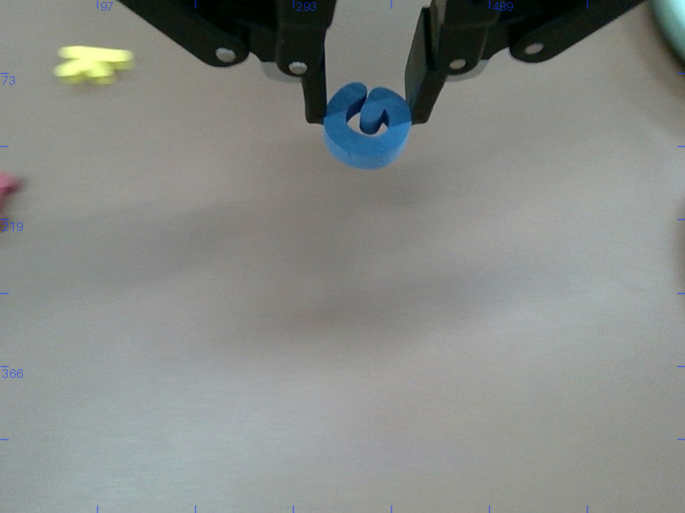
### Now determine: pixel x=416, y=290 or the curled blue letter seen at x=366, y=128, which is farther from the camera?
pixel x=416, y=290

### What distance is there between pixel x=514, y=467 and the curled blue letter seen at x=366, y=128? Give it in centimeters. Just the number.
19.0

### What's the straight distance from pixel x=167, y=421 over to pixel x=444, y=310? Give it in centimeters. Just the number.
15.5

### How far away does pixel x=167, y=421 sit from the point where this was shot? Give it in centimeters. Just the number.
19.8

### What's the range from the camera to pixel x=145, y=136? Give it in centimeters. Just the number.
24.0

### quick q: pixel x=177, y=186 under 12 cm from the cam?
No.

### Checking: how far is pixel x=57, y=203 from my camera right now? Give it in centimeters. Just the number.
21.9

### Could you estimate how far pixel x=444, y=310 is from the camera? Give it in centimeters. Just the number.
23.9

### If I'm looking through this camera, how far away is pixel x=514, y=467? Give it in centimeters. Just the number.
21.9

